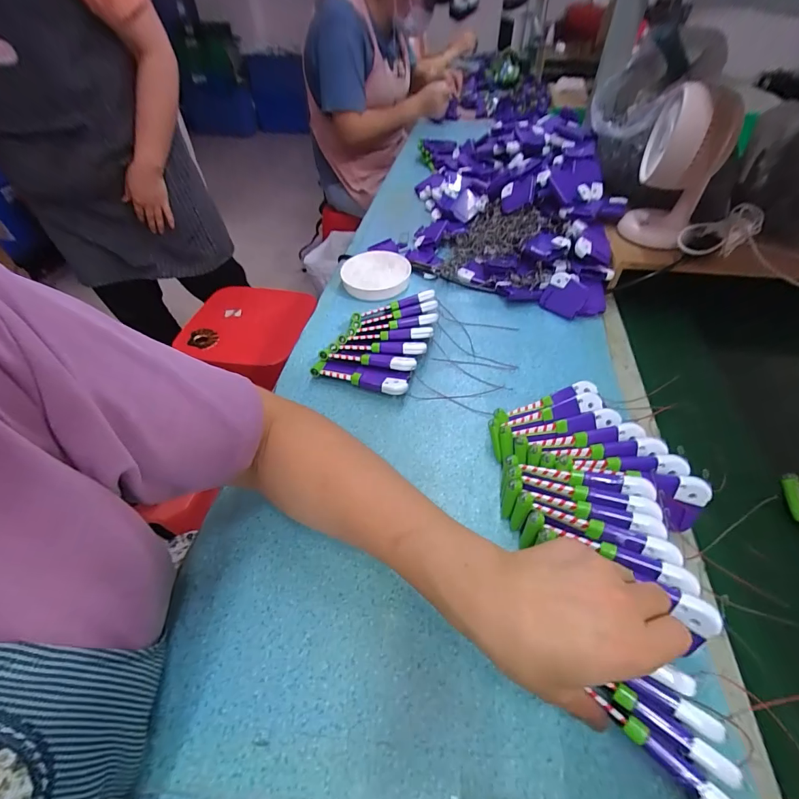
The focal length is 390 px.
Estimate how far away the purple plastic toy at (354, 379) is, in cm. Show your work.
Opposite edges: (313, 365), (408, 389)
True size ~ 11.8 cm
Apparent size = sqrt((408 - 313)**2 + (389 - 365)**2) = 98 px
Distance = focal length * true size / apparent size = 390 * 11.8 / 98 = 47.0 cm
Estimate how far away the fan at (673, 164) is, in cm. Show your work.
Opposite edges: (718, 84), (642, 246)
True size ~ 24.7 cm
Apparent size = sqrt((718 - 642)**2 + (246 - 84)**2) = 179 px
Distance = focal length * true size / apparent size = 390 * 24.7 / 179 = 53.8 cm
